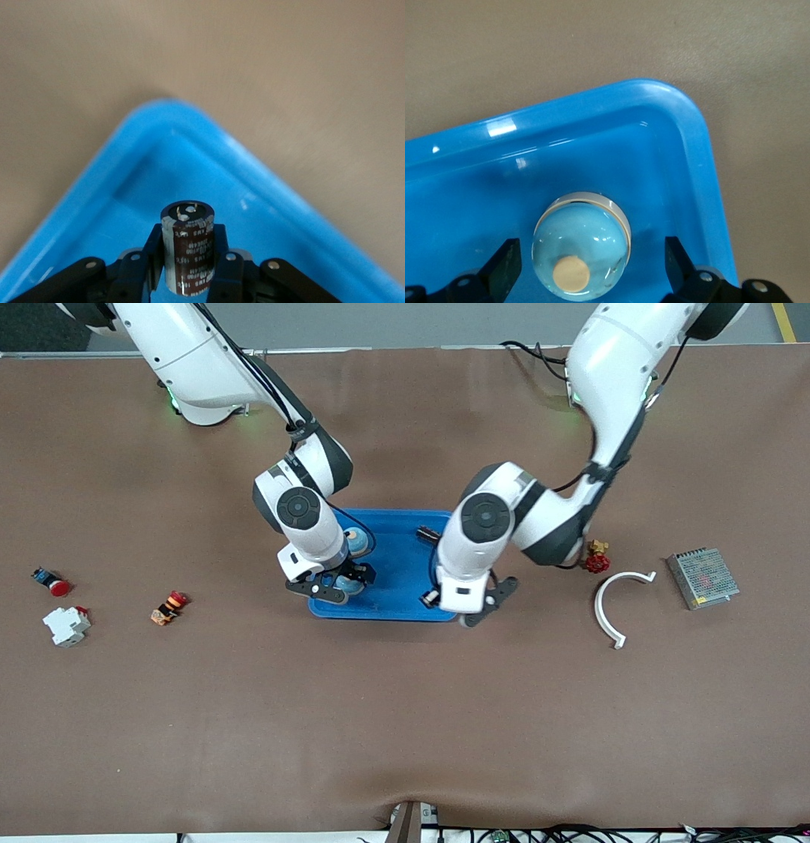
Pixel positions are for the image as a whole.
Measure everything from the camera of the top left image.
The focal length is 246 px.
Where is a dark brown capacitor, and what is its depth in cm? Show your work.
Location: (188, 252)
Opposite edges: (164, 248), (214, 248)
Apparent size = 214 - 164 = 50 px
Actual size: about 2.7 cm
Distance from the camera = focal length * actual size / apparent size = 246 * 2.7 / 50 = 13.3 cm
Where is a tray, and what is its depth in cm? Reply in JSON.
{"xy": [189, 165], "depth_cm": 19.3}
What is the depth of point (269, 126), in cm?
19.2
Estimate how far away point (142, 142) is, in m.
0.161
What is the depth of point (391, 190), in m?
0.213
